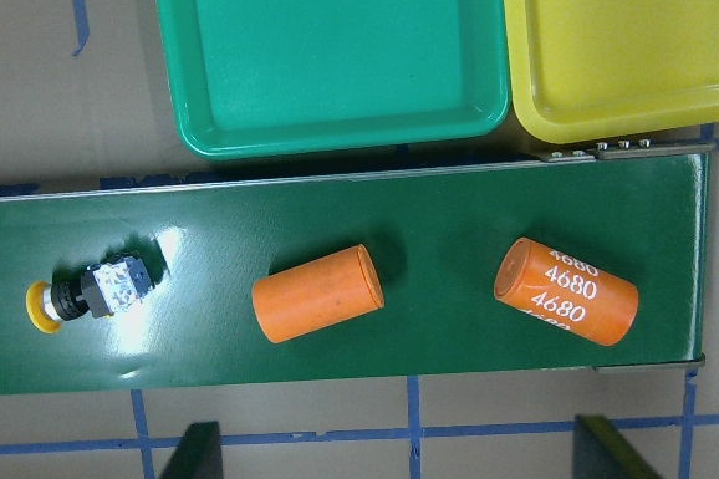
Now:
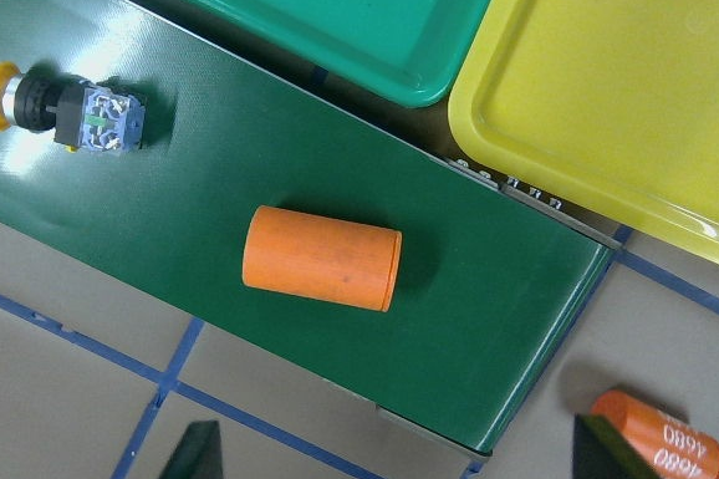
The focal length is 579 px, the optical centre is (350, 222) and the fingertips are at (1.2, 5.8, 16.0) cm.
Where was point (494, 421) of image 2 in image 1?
[692, 330]
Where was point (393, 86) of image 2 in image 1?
[463, 125]
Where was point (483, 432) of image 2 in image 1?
[687, 343]
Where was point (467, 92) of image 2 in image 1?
[525, 95]
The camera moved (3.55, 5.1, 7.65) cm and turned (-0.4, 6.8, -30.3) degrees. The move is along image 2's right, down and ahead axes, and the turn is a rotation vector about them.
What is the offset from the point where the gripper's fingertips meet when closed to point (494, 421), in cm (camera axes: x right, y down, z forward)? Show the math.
Same point in image 1: (692, 330)
Lens distortion: small
With the camera's turn undone = (692, 330) rotated by (0.4, -6.8, 30.3) degrees = (515, 453)
Shift in y = 453 − 421 = 32 px
Pixels from centre = 453 − 222 = 231 px
Depth = (focal length × move down − pixels from centre × move ahead) ÷ shift = (579 × 5.1 − 231 × 7.65) ÷ 32 = (2952.9 − 1767.15) ÷ 32 = 1185.75 ÷ 32 = 37.1 cm
Right of the camera = (x − centre x) × depth ÷ focal length = (494 − 350) × 37.1 ÷ 579 = 9.2 cm
Down from the camera = (y − centre y) × depth ÷ focal length = (421 − 222) × 37.1 ÷ 579 = 12.8 cm
From the fingertips = (right, down, depth) − fingertips = (9.2, 12.8, 37.1) − (1.2, 5.8, 16.0) = (8.0, 7.0, 21.1) cm
Would the fingertips close on that exact spot? no
